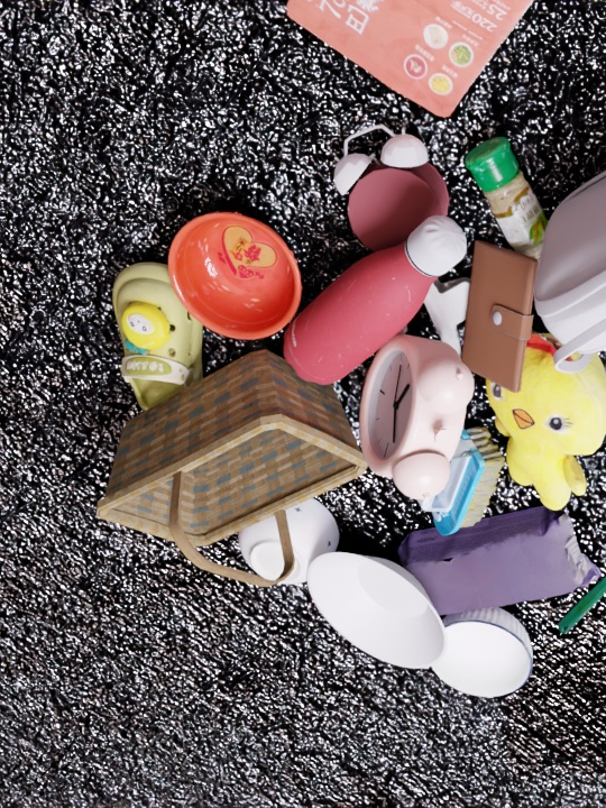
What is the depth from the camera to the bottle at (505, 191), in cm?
88.9
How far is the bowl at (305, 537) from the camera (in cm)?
115.2
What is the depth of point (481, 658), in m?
1.140
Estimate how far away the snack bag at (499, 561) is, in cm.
110.8
